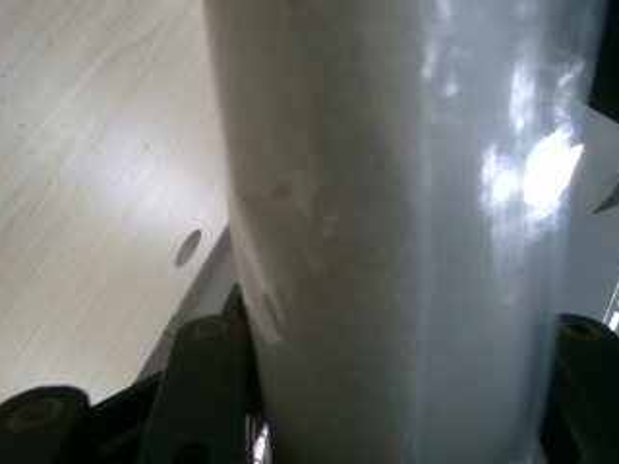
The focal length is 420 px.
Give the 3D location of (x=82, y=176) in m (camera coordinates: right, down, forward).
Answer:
(-0.133, -0.032, 0.252)

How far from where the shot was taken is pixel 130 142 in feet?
0.91

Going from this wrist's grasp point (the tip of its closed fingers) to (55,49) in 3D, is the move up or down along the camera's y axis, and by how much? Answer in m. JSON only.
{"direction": "up", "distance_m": 0.090}

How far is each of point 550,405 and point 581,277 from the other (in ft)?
6.58

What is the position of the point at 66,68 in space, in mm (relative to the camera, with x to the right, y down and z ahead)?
(-114, -77, 203)

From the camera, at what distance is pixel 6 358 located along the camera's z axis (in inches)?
10.86

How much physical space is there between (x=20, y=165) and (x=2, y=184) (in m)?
0.01

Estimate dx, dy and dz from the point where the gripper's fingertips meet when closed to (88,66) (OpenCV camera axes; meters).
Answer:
(-0.125, -0.091, 0.102)

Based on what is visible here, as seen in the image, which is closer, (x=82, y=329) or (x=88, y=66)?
(x=88, y=66)

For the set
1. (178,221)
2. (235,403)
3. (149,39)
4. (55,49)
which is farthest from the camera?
(178,221)

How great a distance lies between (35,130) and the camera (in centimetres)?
20.5

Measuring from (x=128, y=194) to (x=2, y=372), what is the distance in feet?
0.46

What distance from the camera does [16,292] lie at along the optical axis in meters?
0.25

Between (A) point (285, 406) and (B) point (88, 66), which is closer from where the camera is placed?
(A) point (285, 406)

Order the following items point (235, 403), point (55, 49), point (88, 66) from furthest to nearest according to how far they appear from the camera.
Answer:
point (88, 66), point (55, 49), point (235, 403)

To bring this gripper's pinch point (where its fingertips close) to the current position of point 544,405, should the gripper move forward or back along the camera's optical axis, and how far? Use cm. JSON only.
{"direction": "back", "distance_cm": 4.4}

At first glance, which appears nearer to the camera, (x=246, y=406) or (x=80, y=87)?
(x=246, y=406)

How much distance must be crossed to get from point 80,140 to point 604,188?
6.666 feet

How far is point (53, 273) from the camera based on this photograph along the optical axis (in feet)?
0.90

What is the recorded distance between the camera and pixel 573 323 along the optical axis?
0.251ft

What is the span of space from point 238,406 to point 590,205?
208.2cm

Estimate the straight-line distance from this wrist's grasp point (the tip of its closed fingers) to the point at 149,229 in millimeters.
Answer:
300

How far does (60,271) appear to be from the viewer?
0.923 feet

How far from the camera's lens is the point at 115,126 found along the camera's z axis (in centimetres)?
25.8

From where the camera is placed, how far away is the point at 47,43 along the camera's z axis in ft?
0.61

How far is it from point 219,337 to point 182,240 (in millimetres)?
396

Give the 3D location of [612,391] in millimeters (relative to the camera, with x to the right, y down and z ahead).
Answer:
(46, 24, 60)
